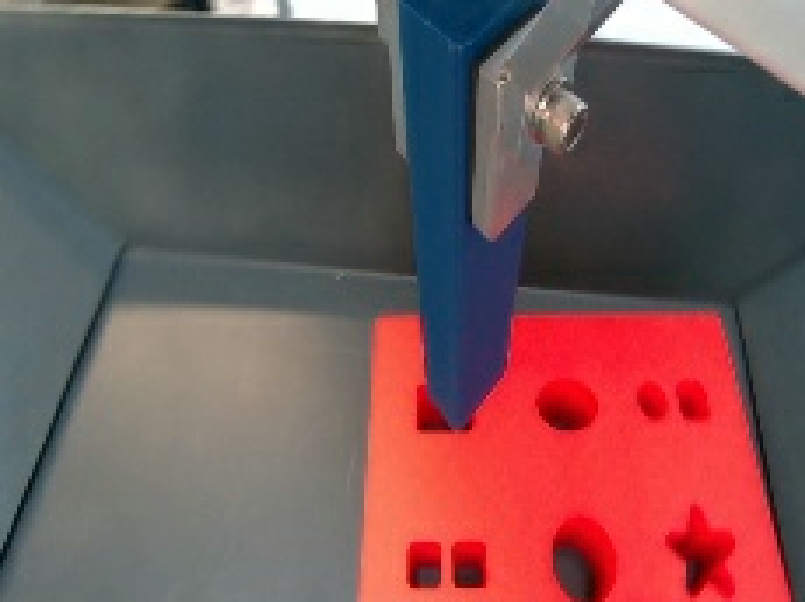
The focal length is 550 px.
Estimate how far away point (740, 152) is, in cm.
35.7
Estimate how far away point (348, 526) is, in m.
0.355
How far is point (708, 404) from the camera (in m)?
0.337
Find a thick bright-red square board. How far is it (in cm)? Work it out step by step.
Pixel: (607, 439)
Opposite edges: (365, 514), (768, 514)
Size in the image = 768 − 365 = 403 px
True size ≈ 22.9 cm
Depth = focal length × true size ÷ size in the image = 550 × 22.9 ÷ 403 = 31.3 cm
